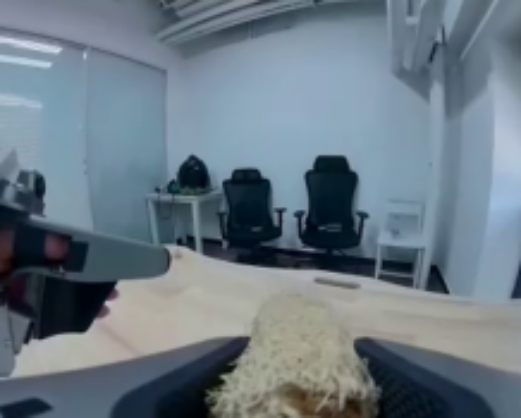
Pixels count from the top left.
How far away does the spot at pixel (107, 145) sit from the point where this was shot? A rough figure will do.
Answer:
Its depth is about 2.5 m.
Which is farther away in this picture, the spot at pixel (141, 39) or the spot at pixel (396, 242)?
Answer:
The spot at pixel (141, 39) is further away.
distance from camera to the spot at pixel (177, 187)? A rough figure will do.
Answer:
Somewhere near 2.7 m.
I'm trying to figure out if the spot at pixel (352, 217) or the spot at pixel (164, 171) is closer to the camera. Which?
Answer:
The spot at pixel (352, 217) is closer to the camera.
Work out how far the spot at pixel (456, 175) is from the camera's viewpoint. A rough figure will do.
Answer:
I'd say 1.6 m.
